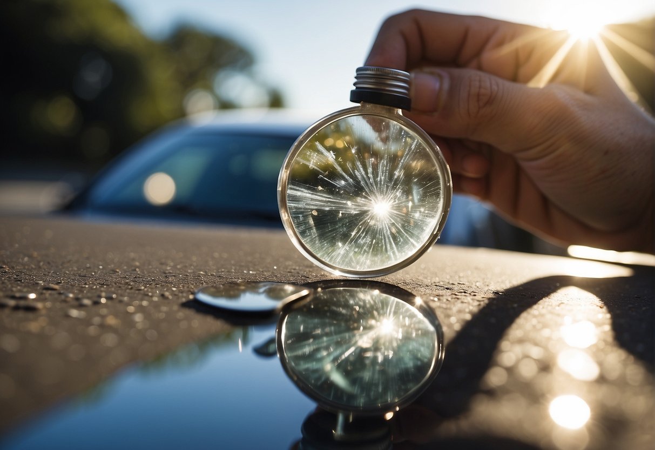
From the lens, the round glass lens at pixel x=365, y=196 is about three hundred seven millimetres away.
The distance between the lens and the knurled metal cap at pixel x=382, y=86 is three hundred one millimetres.
Between the surface at x=394, y=260 and the surface at x=600, y=201, the nearer to the camera turns out to be the surface at x=394, y=260.
Of the surface at x=552, y=67 and the surface at x=164, y=368, the camera is farther from the surface at x=552, y=67.
The 3D distance between the knurled metal cap at pixel x=382, y=86 and the round glass lens at pixel x=365, y=196 comes to forty millimetres.
The distance of the surface at x=600, y=201 from the surface at x=552, y=67 is about seventy-two millimetres.
Measured in 3D, the distance from the surface at x=164, y=368 to the surface at x=394, y=260 is one hundred fourteen millimetres.
